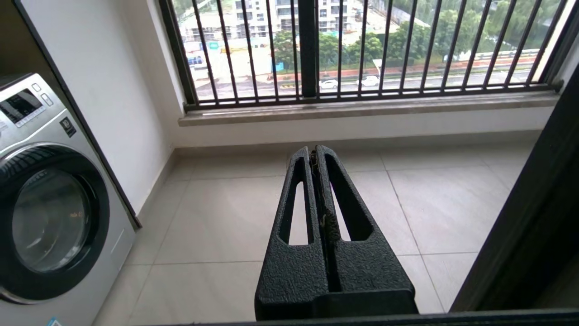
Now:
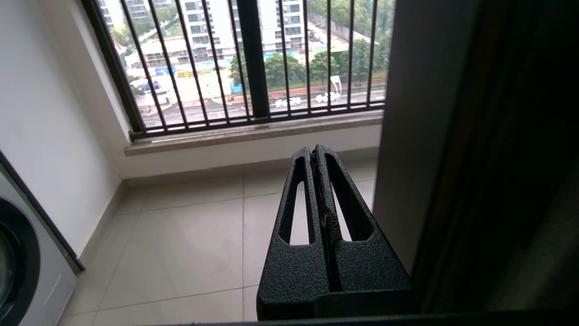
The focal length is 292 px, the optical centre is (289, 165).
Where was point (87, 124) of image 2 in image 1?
[148, 93]
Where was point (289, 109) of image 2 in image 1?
[339, 91]
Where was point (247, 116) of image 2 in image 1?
[296, 95]
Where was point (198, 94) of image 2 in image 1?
[251, 70]
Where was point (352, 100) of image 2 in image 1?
[404, 86]
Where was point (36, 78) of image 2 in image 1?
[109, 47]
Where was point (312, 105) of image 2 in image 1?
[362, 88]
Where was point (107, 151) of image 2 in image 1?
[163, 120]
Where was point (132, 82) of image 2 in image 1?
[187, 55]
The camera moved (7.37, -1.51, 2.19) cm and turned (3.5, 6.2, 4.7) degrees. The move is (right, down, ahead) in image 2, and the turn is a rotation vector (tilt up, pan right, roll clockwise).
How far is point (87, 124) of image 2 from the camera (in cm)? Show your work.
Match in image 1: (148, 93)
Lens distortion: small
Without the rotation = (148, 93) rotated by (-3.5, -6.2, -4.7) degrees = (104, 121)
Disparity in x = 104 − 87 = 17 px
Pixels from centre = 104 − 289 = -185 px
Depth = (focal length × move right − pixels from centre × move ahead) / disparity = (292 × 7.37 − (-185) × 2.19) / 17 = (2152.04 − (-405.15)) / 17 = 2557.19 / 17 = 150.4 cm
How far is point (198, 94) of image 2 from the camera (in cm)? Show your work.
Match in image 1: (251, 70)
Lens distortion: small
Without the rotation = (251, 70) rotated by (-3.5, -6.2, -4.7) degrees = (212, 92)
Disparity in x = 212 − 198 = 14 px
Pixels from centre = 212 − 289 = -77 px
Depth = (focal length × move right − pixels from centre × move ahead) / disparity = (292 × 7.37 − (-77) × 2.19) / 14 = (2152.04 − (-168.63)) / 14 = 2320.67 / 14 = 165.8 cm
